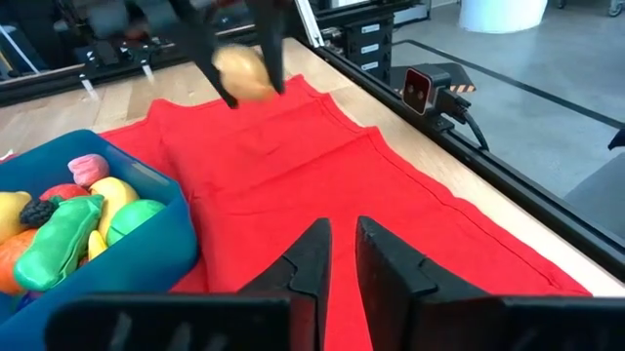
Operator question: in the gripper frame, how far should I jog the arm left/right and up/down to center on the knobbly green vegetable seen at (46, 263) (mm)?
179 millimeters left / 61 millimeters down.
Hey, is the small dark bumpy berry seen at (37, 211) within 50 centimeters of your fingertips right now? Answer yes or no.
Yes.
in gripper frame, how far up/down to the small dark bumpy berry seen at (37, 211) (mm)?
50 millimeters down.
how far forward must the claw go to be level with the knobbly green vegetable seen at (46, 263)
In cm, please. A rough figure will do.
7 centimeters.
